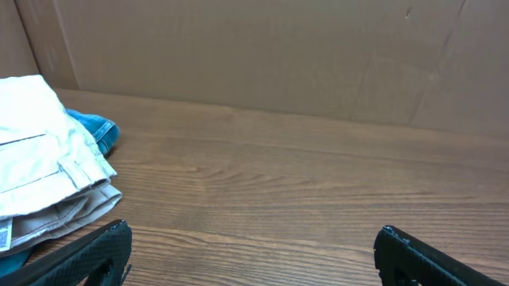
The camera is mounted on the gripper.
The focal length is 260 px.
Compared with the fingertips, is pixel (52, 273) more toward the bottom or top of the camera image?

Pixel (52, 273) is nearer the bottom of the camera image than the fingertips.

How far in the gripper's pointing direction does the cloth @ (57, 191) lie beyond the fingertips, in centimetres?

Roughly 12.6 centimetres.

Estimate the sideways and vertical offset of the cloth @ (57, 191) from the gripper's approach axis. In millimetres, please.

It's 186 millimetres to the left and 74 millimetres down in the gripper's frame.

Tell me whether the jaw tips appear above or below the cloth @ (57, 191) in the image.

The jaw tips appear below the cloth @ (57, 191) in the image.

